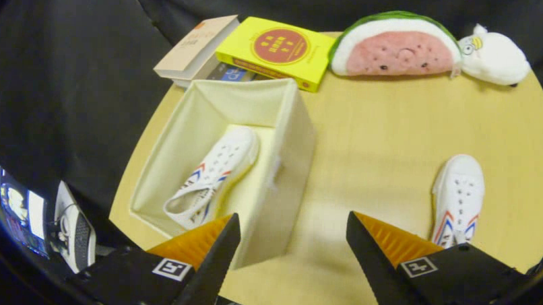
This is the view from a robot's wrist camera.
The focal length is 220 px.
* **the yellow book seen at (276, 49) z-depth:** 16.2 inches
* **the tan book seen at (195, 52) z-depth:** 17.5 inches
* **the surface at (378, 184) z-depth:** 12.1 inches
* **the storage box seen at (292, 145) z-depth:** 10.2 inches
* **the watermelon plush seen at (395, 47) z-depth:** 11.7 inches
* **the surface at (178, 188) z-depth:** 13.5 inches
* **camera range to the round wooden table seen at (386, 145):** 13.1 inches
